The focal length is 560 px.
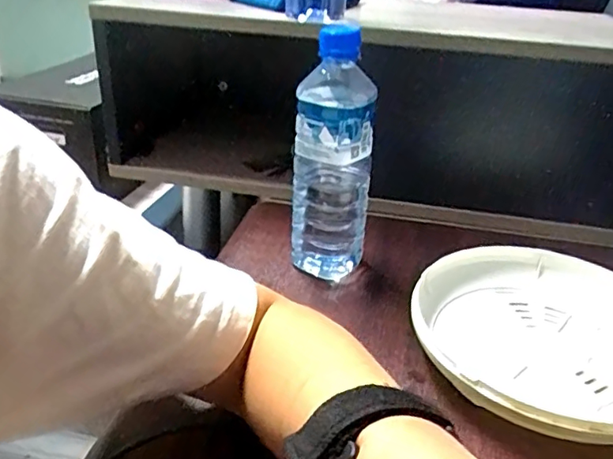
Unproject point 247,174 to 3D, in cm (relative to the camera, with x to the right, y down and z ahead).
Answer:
(-7.2, -6.7, 68.9)

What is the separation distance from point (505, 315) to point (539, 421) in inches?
5.38

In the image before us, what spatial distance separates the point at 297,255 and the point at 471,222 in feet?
0.724

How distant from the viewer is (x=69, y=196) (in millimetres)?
267

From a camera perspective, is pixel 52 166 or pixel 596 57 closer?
pixel 52 166

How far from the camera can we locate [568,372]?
1.353 ft

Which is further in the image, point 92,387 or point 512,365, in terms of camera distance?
point 512,365

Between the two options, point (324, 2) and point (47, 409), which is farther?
point (324, 2)

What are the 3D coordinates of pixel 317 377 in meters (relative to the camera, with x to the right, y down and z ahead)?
(0.006, 0.072, 0.274)

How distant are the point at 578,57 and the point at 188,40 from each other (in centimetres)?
41.4

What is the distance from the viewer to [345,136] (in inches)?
18.02

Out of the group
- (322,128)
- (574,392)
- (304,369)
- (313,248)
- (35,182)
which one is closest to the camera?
(35,182)

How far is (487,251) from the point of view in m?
0.522

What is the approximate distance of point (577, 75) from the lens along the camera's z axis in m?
0.571

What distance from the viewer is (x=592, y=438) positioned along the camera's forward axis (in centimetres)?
34.1

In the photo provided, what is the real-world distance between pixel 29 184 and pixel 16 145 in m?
0.018

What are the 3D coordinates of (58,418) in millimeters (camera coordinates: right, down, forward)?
(-128, 97, 289)

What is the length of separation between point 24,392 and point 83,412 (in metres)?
0.037

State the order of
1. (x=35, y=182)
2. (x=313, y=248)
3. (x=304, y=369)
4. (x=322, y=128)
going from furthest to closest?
1. (x=313, y=248)
2. (x=322, y=128)
3. (x=304, y=369)
4. (x=35, y=182)

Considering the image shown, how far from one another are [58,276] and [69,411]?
81 millimetres

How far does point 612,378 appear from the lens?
16.01 inches

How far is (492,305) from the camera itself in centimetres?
48.8

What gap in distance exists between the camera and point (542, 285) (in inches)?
19.87
